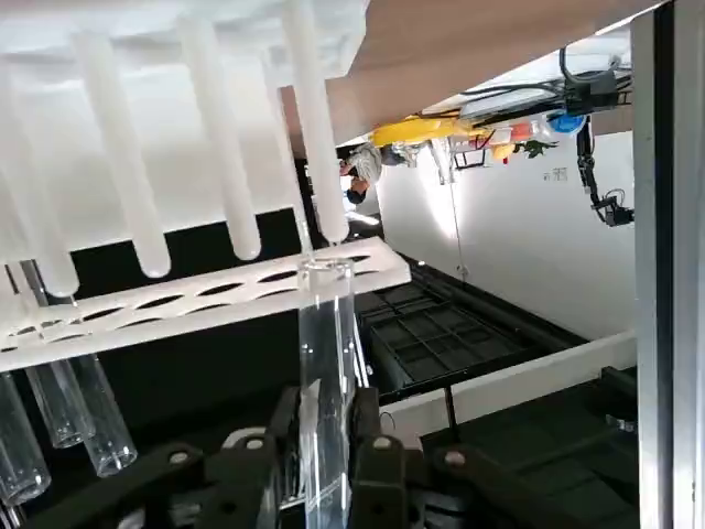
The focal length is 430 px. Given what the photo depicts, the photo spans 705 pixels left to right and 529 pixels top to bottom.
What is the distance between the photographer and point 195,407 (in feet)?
4.565

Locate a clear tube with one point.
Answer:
[327, 364]

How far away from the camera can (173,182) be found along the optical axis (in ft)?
0.553

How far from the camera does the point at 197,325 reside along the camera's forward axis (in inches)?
5.81

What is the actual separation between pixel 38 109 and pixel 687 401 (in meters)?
0.327

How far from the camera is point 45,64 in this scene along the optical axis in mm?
127

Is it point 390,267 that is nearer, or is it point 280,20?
point 280,20

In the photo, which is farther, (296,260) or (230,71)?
(296,260)

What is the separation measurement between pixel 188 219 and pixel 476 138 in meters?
0.894

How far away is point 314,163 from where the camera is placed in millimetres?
131

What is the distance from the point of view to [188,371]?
1372mm

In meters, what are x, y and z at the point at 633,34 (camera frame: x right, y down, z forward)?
(0.138, -0.117, 0.209)

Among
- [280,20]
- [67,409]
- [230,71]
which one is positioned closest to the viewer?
[280,20]

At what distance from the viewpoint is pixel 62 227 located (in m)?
0.167

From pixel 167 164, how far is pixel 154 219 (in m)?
0.044

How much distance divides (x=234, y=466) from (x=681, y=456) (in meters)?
0.259

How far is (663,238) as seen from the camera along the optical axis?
21.8 cm

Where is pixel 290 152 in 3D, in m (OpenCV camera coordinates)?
(-0.026, -0.048, 0.174)
